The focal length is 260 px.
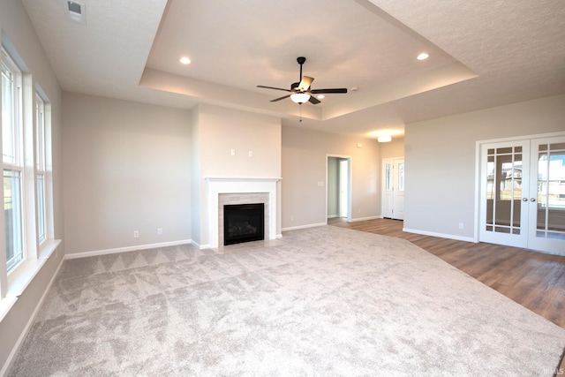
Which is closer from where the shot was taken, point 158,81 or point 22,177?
point 22,177

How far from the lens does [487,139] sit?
5.22 metres

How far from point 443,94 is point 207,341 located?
16.1 feet

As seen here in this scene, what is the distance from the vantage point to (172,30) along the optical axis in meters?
3.12

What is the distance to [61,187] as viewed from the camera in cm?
410

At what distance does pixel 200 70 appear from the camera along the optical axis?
4227 mm

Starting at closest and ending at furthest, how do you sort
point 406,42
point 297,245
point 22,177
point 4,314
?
point 4,314 → point 22,177 → point 406,42 → point 297,245

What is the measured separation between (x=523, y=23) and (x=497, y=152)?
3.43 meters

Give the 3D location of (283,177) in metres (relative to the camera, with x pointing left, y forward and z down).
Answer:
(-0.03, 6.73, -0.27)

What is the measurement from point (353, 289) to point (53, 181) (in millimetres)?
4137

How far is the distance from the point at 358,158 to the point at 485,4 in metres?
6.25

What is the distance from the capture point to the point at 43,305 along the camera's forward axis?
264 centimetres

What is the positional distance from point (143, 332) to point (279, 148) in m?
4.42

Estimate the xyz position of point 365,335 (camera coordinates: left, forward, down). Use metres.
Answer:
(-0.68, 2.15, 1.21)

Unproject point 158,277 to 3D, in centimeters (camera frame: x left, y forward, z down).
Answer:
(163, 343, 117)

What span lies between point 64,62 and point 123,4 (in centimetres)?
169

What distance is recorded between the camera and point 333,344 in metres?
2.02

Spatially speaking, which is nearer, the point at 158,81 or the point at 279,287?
the point at 279,287

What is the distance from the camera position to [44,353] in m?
1.92

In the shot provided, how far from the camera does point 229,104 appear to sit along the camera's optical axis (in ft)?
16.4

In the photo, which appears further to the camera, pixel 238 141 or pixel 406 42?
pixel 238 141

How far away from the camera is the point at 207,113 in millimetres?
4961

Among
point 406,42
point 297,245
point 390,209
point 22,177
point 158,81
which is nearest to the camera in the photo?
point 22,177
